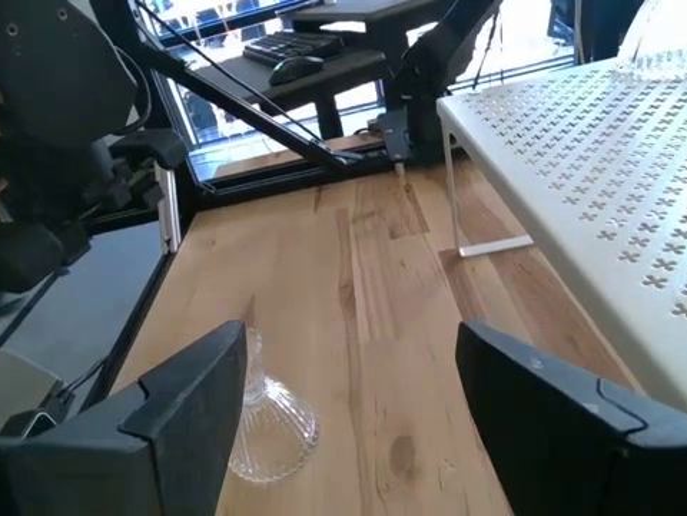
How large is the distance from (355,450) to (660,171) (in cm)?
23.7

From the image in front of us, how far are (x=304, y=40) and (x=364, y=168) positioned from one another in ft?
2.32

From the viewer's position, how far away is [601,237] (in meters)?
0.20

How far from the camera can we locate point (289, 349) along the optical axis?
40.8cm

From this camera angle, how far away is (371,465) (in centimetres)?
30.0

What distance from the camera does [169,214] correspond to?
2.030 ft

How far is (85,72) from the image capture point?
0.20 m

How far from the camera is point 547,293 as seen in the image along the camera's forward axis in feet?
1.31

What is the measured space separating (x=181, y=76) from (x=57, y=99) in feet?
1.47

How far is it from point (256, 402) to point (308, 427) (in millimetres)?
50

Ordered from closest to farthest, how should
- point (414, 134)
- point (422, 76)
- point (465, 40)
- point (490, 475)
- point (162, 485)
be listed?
point (162, 485), point (490, 475), point (465, 40), point (422, 76), point (414, 134)

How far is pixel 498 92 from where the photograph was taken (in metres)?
0.37

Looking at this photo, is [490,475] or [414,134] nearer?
[490,475]

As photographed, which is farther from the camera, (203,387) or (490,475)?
(490,475)

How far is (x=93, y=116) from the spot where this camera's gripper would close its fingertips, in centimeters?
17.0

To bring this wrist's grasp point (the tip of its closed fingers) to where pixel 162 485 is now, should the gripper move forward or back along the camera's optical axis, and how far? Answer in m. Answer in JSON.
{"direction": "back", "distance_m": 0.051}

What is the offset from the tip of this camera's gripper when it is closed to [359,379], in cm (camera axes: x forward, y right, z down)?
(25.2, 0.8, 7.5)

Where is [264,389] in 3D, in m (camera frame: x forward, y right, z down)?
(0.308, -0.054, 0.088)

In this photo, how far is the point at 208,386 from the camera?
76mm

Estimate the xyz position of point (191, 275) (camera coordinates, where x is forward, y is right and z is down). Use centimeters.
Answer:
(54.9, -18.4, 2.1)

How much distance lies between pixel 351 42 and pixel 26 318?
6.611 ft

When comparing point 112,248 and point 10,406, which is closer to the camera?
point 10,406

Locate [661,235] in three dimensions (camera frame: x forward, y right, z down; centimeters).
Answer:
(18.9, 12.4, -0.9)

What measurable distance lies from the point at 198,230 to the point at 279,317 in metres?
0.27

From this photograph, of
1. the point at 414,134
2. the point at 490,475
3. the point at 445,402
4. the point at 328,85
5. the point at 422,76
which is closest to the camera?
the point at 490,475

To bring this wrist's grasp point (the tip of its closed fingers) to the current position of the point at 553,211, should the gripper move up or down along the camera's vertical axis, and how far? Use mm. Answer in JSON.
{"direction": "up", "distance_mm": 40}

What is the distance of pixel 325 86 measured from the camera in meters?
1.02
